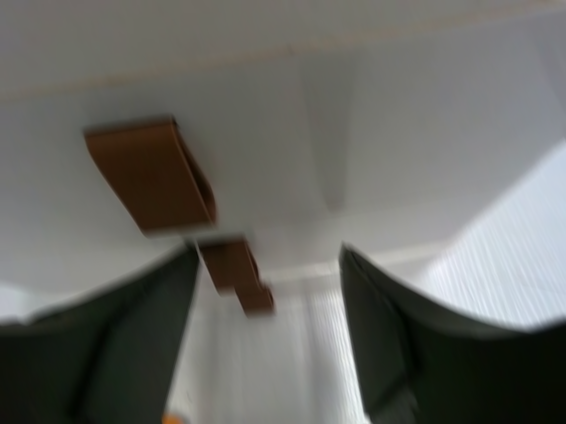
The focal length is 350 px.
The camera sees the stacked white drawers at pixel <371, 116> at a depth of 9.1 cm.
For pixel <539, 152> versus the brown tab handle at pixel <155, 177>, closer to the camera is the brown tab handle at pixel <155, 177>.
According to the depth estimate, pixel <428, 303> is 8.8 cm from the camera.
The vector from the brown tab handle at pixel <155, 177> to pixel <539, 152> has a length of 12.2 cm.
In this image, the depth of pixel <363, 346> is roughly 10.8 cm.
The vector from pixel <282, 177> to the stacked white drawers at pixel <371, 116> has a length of 3.5 cm.
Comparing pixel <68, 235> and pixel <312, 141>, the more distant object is pixel <68, 235>.
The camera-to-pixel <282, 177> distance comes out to 11.3 cm.
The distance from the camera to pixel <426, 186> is 12.9 cm.
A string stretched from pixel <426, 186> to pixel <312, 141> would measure 5.5 cm.
